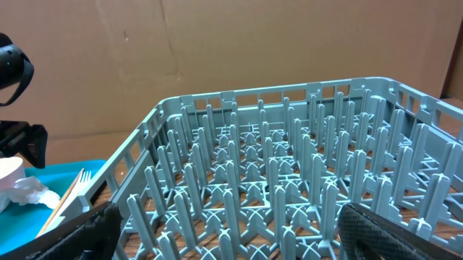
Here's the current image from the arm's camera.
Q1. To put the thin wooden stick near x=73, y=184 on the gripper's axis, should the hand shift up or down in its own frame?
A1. down

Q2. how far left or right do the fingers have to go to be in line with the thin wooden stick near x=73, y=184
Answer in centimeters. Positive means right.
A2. -29.1

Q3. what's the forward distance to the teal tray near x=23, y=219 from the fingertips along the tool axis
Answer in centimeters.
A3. 20.5

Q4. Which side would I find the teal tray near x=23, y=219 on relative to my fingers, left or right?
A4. left

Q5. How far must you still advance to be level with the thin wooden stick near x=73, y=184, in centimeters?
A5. 27.5

